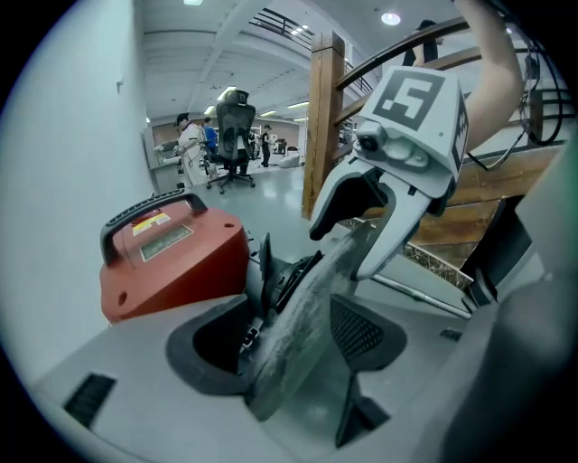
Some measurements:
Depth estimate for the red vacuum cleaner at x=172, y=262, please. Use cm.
9.3 centimeters.
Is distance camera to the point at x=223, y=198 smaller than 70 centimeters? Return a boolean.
False
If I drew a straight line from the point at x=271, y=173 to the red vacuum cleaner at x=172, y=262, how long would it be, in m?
2.796 meters.
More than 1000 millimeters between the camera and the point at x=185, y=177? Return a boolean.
True
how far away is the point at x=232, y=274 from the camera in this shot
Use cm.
12.7 centimeters.
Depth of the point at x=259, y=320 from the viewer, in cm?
15.7 centimeters.
